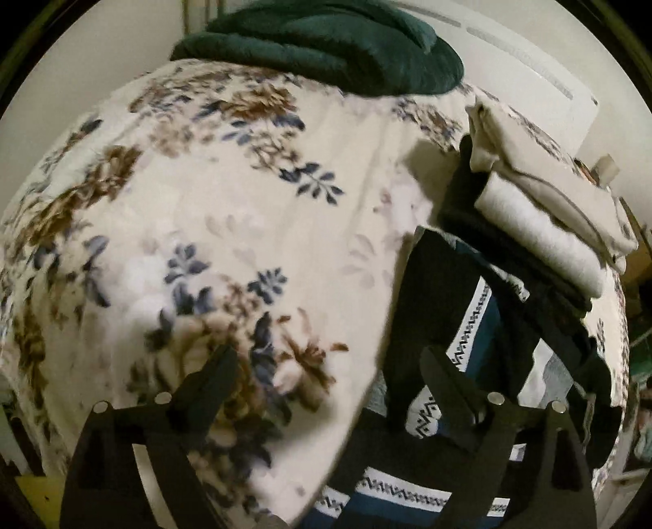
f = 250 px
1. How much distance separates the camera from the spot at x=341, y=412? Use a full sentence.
From the viewpoint of this photo, the spot at x=341, y=412 is 7.0 in away.
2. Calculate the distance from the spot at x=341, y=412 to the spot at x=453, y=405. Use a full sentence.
A string stretched from the spot at x=341, y=412 to the spot at x=453, y=405 would measure 4.9 in.
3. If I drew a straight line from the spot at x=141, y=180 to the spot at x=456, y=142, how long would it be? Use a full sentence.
A string stretched from the spot at x=141, y=180 to the spot at x=456, y=142 would measure 21.5 in.
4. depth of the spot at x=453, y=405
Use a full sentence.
Seen from the camera, the spot at x=453, y=405 lies at a depth of 3.0 in.
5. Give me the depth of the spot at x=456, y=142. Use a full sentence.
From where the picture was taken, the spot at x=456, y=142 is about 15.8 in away.
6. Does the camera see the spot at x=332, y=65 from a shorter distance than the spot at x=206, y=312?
No
